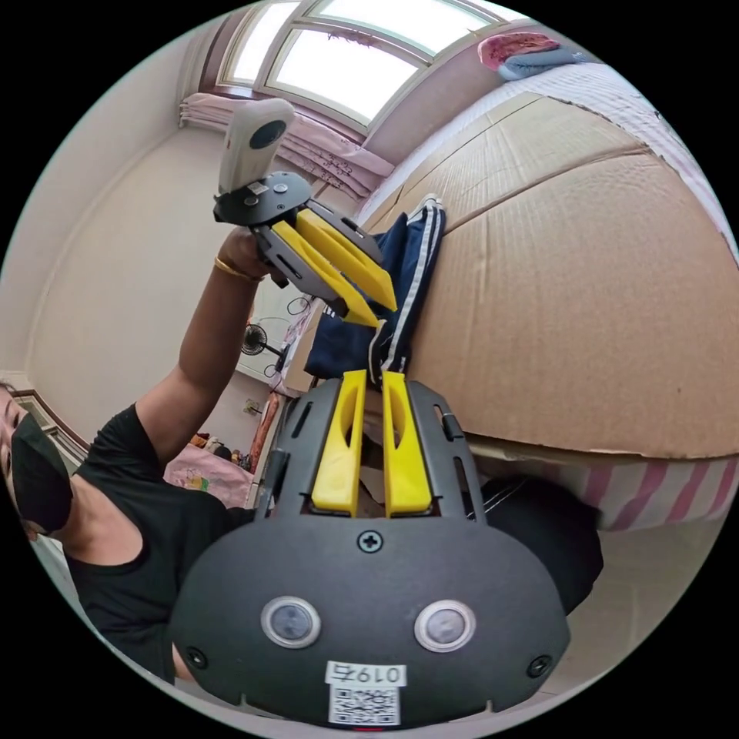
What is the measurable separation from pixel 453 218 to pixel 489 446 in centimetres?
91.7

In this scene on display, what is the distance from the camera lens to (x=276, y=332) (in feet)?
14.859

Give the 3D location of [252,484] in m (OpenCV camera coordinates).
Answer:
(-2.222, 1.916, 3.461)

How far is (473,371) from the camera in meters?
0.462

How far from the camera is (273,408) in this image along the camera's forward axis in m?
3.620

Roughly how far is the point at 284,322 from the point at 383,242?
413.9cm

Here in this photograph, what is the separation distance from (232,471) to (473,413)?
4462 mm

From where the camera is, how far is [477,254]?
21.80 inches

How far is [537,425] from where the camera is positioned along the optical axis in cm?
30.4

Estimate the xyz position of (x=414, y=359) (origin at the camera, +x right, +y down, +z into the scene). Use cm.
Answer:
(13.9, -7.6, 66.1)

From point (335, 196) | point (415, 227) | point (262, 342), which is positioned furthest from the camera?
point (335, 196)

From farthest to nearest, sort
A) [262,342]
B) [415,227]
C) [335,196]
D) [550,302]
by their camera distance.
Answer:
1. [335,196]
2. [262,342]
3. [415,227]
4. [550,302]

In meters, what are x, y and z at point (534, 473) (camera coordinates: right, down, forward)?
(0.323, 0.176, 0.327)

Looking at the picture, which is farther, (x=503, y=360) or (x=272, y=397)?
(x=272, y=397)

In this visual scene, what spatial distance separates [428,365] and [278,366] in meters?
3.664

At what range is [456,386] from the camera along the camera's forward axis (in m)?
0.493

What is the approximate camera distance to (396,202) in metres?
1.880

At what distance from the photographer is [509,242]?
45.1 centimetres

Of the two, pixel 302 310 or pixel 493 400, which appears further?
pixel 302 310

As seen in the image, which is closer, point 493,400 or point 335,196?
point 493,400

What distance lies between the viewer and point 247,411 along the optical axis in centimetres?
484.6

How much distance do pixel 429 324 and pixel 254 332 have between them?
12.538 feet

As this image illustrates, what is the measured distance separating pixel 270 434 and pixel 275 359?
1761 millimetres
